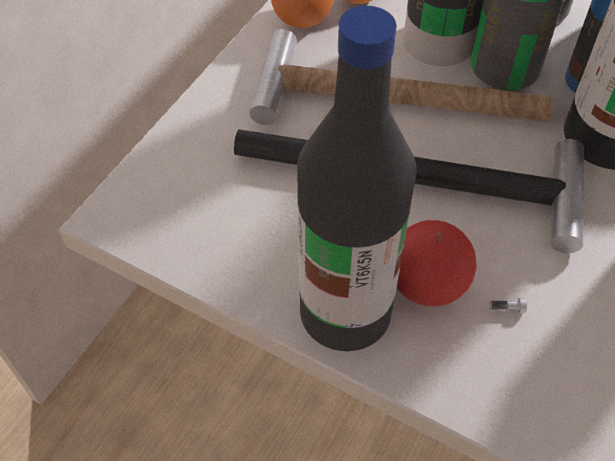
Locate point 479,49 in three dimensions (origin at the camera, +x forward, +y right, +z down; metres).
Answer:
(0.781, 0.170, -0.179)

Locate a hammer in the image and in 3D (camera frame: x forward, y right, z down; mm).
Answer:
(473, 180), at (705, 149, -44)

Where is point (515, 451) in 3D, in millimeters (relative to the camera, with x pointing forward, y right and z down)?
(586, 154, 164)

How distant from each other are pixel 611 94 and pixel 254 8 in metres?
0.87

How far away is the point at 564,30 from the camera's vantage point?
85.2 cm

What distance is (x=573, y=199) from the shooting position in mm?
688

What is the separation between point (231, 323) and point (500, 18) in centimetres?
37.2

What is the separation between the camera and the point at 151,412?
4.335 ft

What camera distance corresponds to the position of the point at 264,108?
755mm

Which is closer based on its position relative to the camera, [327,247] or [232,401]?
[327,247]

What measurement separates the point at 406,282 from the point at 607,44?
263 millimetres

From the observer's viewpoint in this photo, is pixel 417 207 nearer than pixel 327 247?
No

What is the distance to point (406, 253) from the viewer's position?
619mm

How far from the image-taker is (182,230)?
702 mm

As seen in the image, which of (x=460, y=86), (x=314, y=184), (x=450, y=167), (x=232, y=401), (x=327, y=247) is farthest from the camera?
(x=232, y=401)

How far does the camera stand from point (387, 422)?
4.302 ft

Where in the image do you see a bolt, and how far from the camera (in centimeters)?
(510,305), 64.7 centimeters

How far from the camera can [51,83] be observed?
1.01 meters

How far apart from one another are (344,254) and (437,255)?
0.12m
